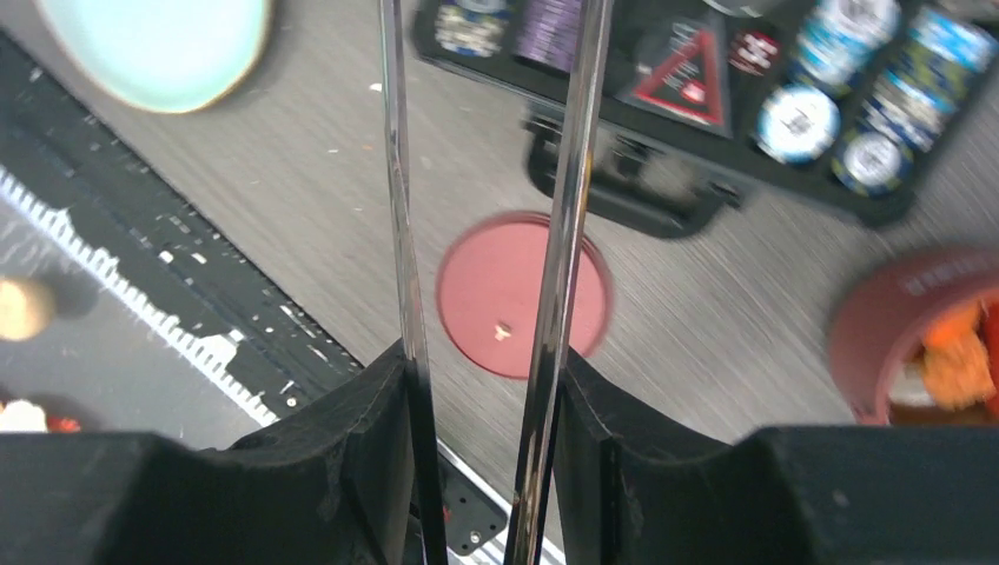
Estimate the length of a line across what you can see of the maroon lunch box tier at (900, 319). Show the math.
True span ≈ 12.3 cm
Endpoints: (838, 389), (966, 246)
Span in pixels = sqrt((966 - 838)^2 + (389 - 246)^2) = 192 px
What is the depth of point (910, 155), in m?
0.30
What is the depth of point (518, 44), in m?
0.31
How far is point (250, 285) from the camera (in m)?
0.46
